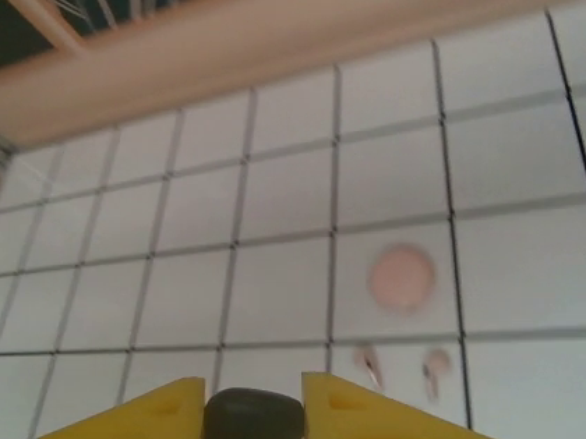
**What's the distance to the black earbud at 249,424 from the camera position? [inches] Number only.**
3.3

**Give the depth of pixel 225,262 relative to the camera. [inches] Number only.**
20.6

**For pixel 73,222 and pixel 469,163, whose distance to the camera is larger?**
pixel 73,222

**What's the straight distance from pixel 73,222 over to the black earbud at 249,424? [inches] Number only.**
24.3

**Which is the more faraway one, pixel 115,127 or pixel 454,403?**
pixel 115,127

**Determine the distance from pixel 456,293 to pixel 240,22. [inches] Number only.**
14.2

**Say the depth of pixel 456,293. [inches] Number only.**
16.7

**Roughly how far is pixel 115,127 from pixel 469,163 in the actual scene? [inches] Number only.**
17.7

